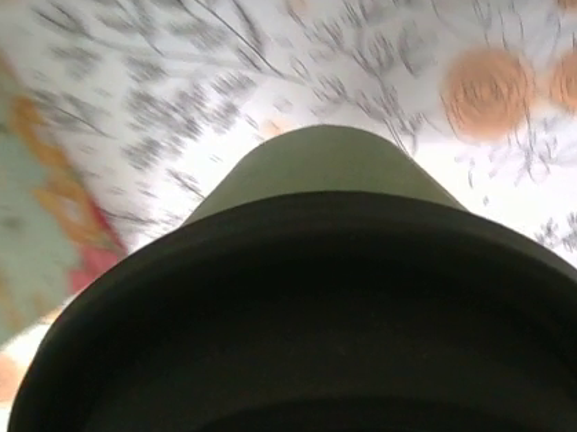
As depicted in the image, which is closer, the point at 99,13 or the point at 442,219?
the point at 442,219

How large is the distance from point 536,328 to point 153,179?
223 mm

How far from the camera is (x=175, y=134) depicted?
0.838 feet

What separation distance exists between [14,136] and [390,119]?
0.532 feet

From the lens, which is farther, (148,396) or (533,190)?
(533,190)

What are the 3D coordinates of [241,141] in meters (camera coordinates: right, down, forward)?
(-0.021, -0.034, 0.252)

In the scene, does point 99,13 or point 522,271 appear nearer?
point 522,271

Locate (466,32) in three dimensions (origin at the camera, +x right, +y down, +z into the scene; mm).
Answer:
(76, -78, 229)

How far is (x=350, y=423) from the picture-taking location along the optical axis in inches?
1.84

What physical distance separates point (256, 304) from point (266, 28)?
20.5cm

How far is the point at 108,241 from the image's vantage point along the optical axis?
0.260m

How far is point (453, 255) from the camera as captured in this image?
56mm

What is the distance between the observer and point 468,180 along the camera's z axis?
0.790 ft

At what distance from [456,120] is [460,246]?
194mm

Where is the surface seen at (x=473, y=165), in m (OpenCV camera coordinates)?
(0.083, -0.023, 0.239)

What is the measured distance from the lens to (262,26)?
0.240 m

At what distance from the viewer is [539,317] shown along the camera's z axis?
2.38 inches

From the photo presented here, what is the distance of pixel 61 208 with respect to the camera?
0.241 metres

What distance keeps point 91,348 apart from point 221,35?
0.670 feet

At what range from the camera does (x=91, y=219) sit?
0.257 metres

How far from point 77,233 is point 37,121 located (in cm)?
6.0
